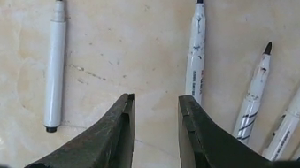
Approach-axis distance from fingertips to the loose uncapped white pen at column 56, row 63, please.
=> about 0.053 m
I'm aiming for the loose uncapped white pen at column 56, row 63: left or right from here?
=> left
